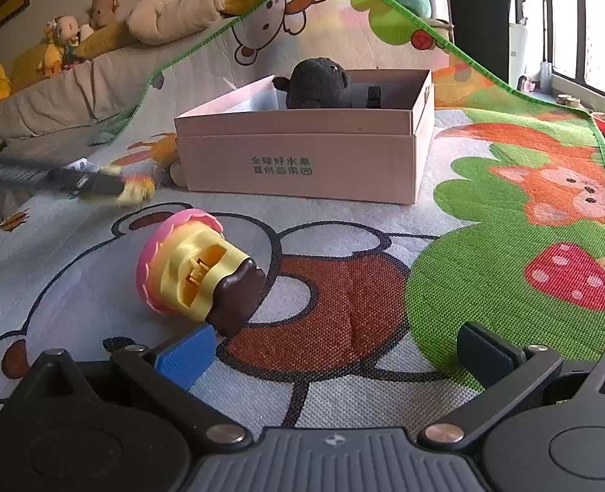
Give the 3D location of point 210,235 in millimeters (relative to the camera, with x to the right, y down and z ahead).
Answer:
(-41, -5, 163)

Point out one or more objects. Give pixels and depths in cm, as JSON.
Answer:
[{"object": "black plush", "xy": [320, 83], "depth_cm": 33.8}, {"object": "cartoon play mat", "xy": [504, 289], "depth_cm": 17.1}]

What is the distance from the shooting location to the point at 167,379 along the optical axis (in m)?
0.077

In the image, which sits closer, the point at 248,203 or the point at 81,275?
the point at 81,275

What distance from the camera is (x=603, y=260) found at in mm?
171

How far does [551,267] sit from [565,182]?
134 millimetres

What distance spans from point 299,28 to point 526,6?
345.4 cm

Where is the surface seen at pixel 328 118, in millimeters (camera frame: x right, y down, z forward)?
(16, -86, 239)

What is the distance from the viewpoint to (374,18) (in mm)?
587

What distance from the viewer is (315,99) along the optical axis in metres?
0.345

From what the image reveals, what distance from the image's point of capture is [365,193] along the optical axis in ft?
0.850

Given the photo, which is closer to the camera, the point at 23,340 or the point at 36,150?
the point at 23,340

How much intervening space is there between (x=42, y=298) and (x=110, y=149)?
367mm

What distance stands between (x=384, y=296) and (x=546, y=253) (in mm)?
106

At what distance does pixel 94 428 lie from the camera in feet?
0.177

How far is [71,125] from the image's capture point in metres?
1.431

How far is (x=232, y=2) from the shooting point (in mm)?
1109
